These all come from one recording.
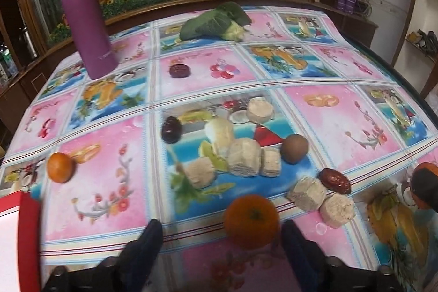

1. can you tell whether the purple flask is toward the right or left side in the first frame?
Left
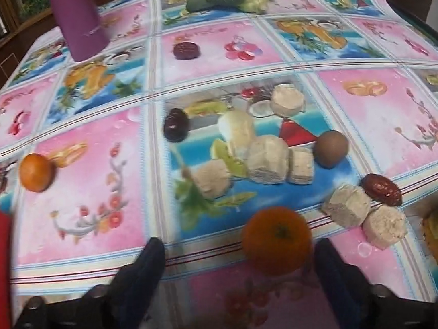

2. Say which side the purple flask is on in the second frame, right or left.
Left
